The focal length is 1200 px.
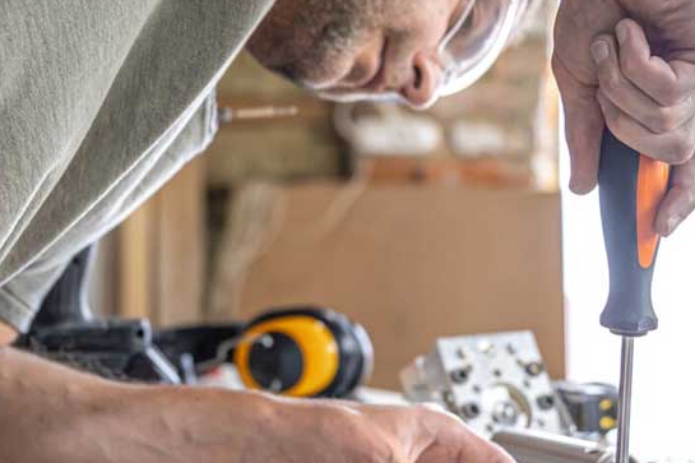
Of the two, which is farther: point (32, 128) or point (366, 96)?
point (366, 96)

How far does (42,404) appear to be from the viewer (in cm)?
107

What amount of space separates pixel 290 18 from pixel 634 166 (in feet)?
1.92

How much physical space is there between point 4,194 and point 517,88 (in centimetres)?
296

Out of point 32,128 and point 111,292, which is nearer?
point 32,128

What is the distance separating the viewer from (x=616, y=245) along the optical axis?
0.82 m

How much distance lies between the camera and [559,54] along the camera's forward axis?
2.94 ft

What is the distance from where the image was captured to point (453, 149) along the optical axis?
141 inches

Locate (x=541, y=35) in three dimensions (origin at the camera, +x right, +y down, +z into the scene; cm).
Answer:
(57, -58, 353)

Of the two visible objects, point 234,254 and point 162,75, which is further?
point 234,254

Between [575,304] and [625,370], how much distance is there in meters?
2.23

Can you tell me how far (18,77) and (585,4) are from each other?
0.41 meters

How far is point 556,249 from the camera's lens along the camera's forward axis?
3.02 m

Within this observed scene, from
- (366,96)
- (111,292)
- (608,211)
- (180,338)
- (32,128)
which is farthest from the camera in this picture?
(111,292)

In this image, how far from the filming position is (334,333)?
1.50m

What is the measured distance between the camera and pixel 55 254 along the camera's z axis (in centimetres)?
116

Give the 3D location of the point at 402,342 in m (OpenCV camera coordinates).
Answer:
(0.15, 0.30, 3.22)

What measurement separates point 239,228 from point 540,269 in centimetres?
104

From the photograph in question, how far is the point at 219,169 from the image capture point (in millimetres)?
3821

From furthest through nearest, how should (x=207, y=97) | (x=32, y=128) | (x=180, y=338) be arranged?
(x=180, y=338)
(x=207, y=97)
(x=32, y=128)

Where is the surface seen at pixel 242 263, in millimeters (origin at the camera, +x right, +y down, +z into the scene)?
(-308, 94, 3546)

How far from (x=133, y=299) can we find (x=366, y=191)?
2.56 ft

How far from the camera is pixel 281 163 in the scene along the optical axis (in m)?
3.81
